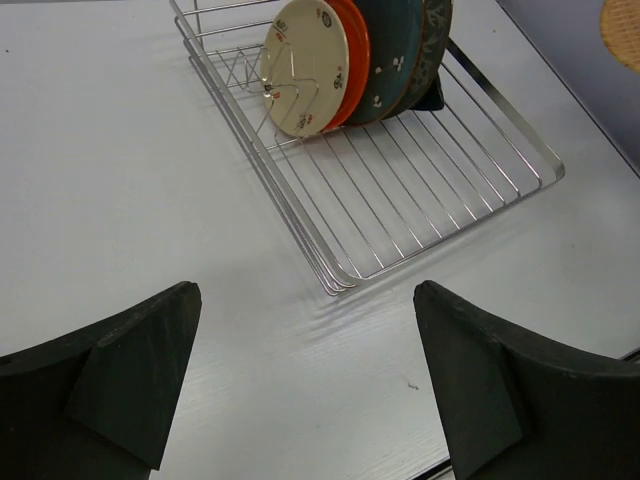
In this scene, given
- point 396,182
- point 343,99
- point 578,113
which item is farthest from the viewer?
point 578,113

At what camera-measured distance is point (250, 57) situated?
21.74 inches

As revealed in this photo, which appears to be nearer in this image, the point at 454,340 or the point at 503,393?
the point at 503,393

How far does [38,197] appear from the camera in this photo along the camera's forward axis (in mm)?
401

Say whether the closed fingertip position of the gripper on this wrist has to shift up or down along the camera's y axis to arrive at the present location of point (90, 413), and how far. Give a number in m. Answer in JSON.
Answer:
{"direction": "down", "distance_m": 0.018}

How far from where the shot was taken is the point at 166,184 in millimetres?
439

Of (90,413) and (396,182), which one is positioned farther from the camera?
(396,182)

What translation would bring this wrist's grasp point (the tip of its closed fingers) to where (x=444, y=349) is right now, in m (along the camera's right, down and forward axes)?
(0.043, 0.015, -0.031)

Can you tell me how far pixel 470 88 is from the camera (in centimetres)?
63.0

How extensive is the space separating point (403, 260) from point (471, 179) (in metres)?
0.196

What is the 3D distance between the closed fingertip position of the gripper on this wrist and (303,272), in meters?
0.279

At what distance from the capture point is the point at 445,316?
0.384 ft

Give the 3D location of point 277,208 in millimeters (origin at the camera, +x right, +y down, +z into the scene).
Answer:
(-52, -43, 454)

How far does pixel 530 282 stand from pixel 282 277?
12.27 inches

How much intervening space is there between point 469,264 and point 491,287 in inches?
1.47

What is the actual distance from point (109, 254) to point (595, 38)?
33.78 inches

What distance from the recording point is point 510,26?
740mm

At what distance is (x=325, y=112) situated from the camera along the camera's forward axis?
1.457 feet

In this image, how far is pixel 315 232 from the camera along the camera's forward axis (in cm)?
40.3

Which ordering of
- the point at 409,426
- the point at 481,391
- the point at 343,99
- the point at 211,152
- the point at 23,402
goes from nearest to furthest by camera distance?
the point at 23,402 → the point at 481,391 → the point at 409,426 → the point at 343,99 → the point at 211,152

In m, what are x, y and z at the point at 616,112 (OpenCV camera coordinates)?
(0.527, -0.239, 0.694)

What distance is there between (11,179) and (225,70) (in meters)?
0.287

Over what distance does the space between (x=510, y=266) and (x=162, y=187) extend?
1.412 feet

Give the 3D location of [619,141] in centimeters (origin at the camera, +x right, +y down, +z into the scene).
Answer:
(53.8, -18.9, 70.1)

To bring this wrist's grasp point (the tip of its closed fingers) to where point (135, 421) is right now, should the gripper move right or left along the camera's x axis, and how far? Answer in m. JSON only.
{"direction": "left", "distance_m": 0.042}

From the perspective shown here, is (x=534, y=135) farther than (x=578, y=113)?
No

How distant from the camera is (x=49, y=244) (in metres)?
0.383
